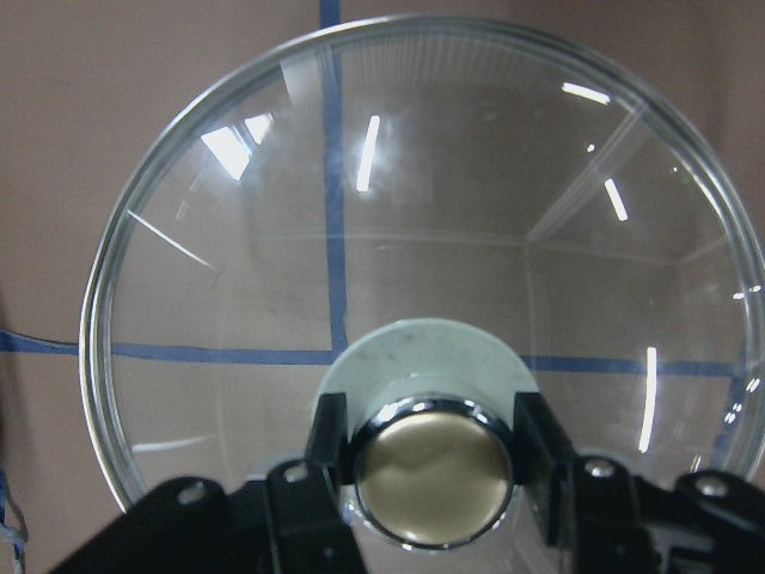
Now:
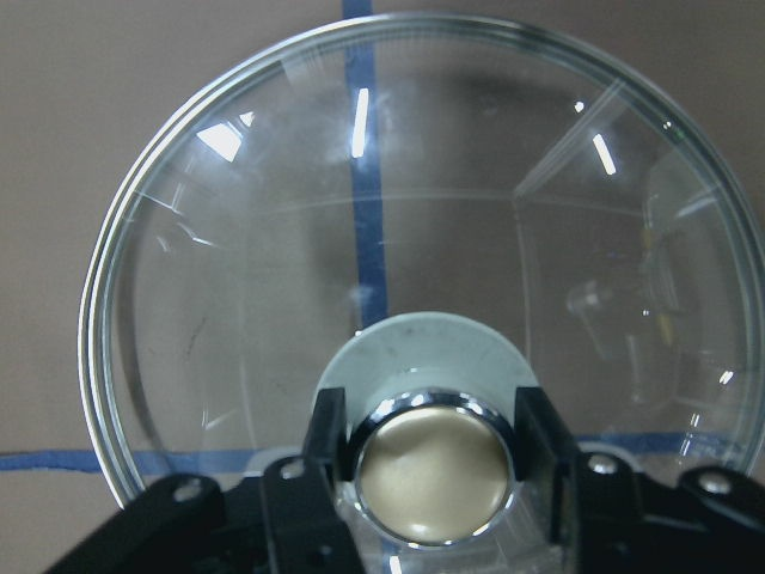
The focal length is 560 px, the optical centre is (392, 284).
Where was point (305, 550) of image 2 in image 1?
on the gripper
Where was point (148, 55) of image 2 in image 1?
[191, 79]
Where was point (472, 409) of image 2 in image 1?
moved
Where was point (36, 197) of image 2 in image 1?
[109, 173]
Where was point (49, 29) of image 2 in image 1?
[120, 55]
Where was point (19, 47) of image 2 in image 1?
[98, 66]
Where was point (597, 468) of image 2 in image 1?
on the gripper
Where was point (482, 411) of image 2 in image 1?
moved
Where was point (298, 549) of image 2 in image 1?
on the gripper
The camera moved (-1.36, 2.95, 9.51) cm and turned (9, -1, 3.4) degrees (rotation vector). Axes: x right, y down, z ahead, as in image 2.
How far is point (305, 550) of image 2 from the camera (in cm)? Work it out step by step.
In image 1: it moves with the camera, so can't triangulate
Estimated depth ≈ 8.0 cm
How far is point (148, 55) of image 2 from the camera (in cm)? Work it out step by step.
In image 1: (191, 79)
Lens distortion: small
Corrected for the turn = (191, 79) rotated by (-9, 1, -3.4) degrees = (201, 186)
Parallax in y = 186 - 55 = 131 px
Pixels from centre = 186 - 284 = -98 px
Depth = (focal length × move down - pixels from centre × move ahead) / parallax = (560 × 2.95 - (-98) × 9.51) / 131 = (1652 - (-931.98)) / 131 = 2583.98 / 131 = 19.7 cm
